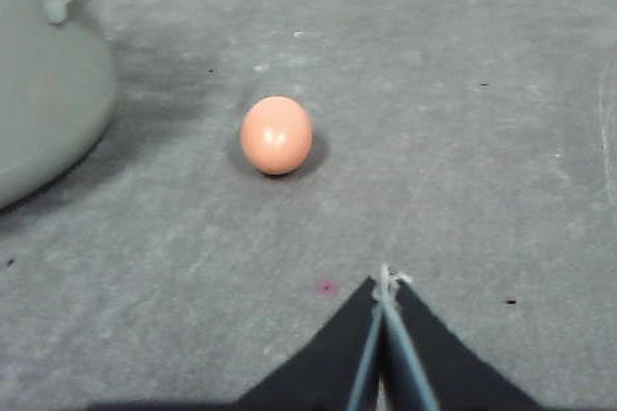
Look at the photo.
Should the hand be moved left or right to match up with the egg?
Left.
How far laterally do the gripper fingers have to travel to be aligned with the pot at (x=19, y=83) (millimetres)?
Left: 180 mm.
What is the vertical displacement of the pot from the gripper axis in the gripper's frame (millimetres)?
Up: 7 mm.
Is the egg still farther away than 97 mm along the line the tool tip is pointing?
Yes.
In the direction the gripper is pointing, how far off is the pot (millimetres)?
176 mm.
